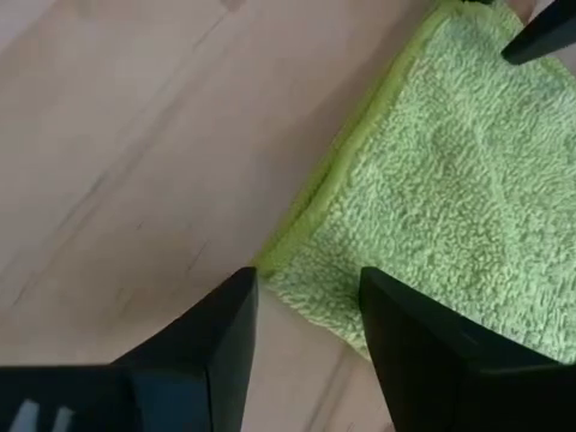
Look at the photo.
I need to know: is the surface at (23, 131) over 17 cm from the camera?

no

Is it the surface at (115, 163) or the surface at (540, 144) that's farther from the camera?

the surface at (540, 144)

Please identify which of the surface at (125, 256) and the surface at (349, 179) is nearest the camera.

the surface at (125, 256)

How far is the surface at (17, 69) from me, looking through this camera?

approximately 10.2 cm

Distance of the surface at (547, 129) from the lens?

approximately 15.6 cm

